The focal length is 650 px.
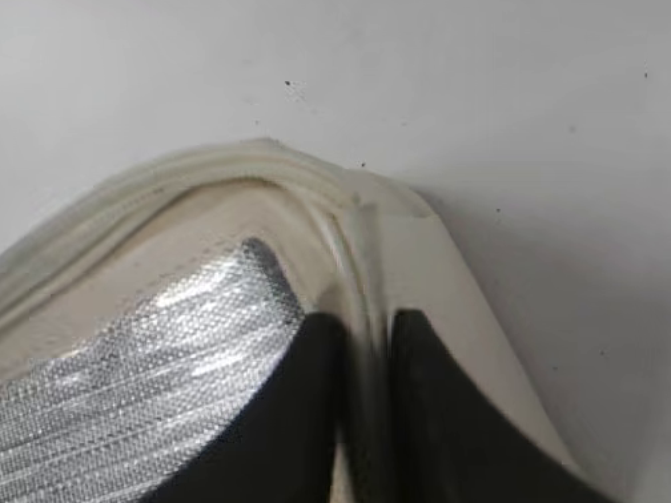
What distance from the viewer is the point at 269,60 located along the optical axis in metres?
0.26

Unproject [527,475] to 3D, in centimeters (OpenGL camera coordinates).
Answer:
(2.1, -2.4, -7.0)

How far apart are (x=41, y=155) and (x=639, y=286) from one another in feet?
0.85

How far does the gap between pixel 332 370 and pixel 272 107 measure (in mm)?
183

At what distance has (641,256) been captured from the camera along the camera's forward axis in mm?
223

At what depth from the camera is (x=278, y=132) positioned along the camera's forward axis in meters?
0.26

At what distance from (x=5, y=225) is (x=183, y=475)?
11.05 inches

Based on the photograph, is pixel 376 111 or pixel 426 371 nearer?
pixel 426 371

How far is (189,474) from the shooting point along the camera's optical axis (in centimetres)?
7.4

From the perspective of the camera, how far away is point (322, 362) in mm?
98

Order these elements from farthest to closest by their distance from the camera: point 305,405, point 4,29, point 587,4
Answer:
point 4,29 > point 587,4 > point 305,405

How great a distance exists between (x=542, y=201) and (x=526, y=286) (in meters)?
0.03

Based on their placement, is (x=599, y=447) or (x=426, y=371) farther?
(x=599, y=447)

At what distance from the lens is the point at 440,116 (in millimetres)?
242

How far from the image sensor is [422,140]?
0.25m

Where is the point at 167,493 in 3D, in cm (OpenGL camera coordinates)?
(-1.7, -2.5, -7.0)

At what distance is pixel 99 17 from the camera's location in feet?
0.94

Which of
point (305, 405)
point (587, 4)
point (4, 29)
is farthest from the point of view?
point (4, 29)

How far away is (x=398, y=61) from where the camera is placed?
24.5 cm

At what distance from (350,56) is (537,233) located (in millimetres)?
98

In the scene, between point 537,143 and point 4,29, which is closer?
point 537,143

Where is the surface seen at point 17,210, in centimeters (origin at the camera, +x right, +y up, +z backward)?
(-14.6, 1.9, -31.3)
